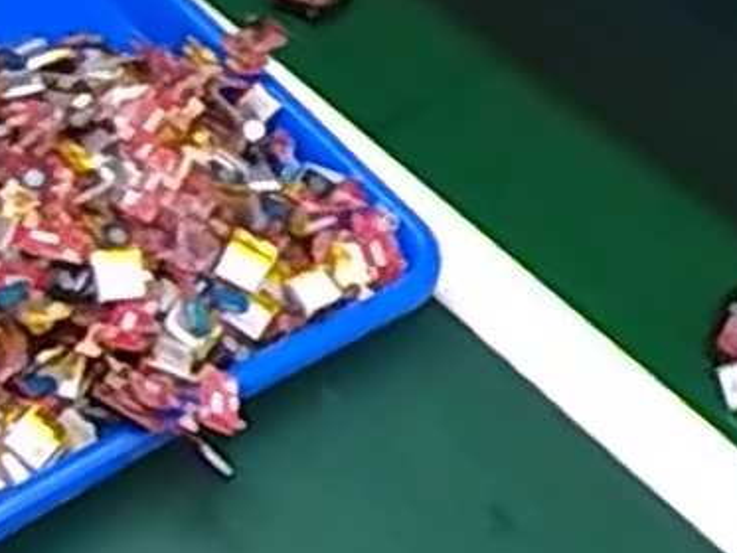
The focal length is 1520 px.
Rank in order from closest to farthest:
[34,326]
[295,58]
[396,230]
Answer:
[34,326] < [396,230] < [295,58]

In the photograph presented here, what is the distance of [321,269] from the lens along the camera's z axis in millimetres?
615

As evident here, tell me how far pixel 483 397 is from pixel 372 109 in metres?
0.162

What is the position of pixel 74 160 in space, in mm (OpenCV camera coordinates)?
(-118, -46, 603)

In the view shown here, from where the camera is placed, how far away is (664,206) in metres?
0.771

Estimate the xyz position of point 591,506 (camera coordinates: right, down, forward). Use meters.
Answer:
(0.085, 0.088, 0.594)

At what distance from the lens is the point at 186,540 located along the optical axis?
0.571 meters

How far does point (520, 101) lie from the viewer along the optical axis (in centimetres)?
75.4

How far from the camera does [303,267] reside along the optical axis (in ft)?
2.015

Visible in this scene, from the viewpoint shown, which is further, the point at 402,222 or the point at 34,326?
the point at 402,222

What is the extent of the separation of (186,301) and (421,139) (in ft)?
0.561

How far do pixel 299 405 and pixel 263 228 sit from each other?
7.4 centimetres

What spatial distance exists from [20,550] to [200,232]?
138 mm

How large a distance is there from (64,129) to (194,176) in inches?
2.40

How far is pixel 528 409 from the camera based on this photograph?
601 mm

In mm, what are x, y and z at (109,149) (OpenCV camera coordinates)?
(-104, -51, 604)

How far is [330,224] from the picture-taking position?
0.622m

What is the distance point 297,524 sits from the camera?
58.4cm

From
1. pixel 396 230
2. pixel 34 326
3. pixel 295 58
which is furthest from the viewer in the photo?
pixel 295 58

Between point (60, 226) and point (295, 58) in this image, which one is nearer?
point (60, 226)

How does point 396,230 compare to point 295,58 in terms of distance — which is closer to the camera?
point 396,230

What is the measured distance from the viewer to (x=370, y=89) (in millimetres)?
704

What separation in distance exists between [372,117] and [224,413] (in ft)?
0.646
